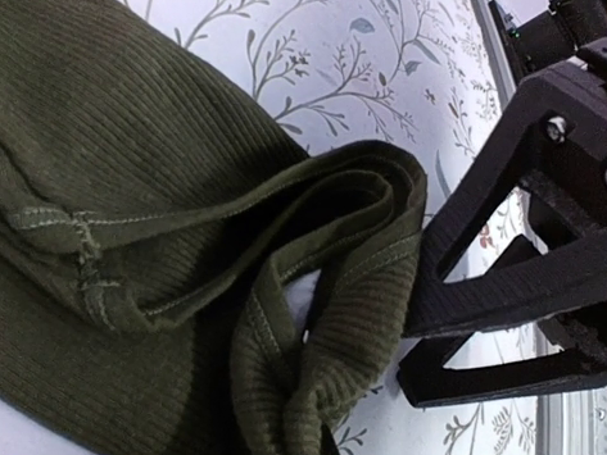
| direct distance the point at column 113, row 30–the point at column 19, row 444 (mm) | 93 |
| farther object (the point at column 303, row 203 | the point at column 16, row 33) | point at column 303, row 203 |
| the point at column 19, row 444 range from camera (mm) | 65 |
| real distance the point at column 303, row 203 to the point at column 16, row 33 (mm) | 84 |
| distance from the point at column 28, row 171 to the point at column 68, row 387 (mm) | 41 |
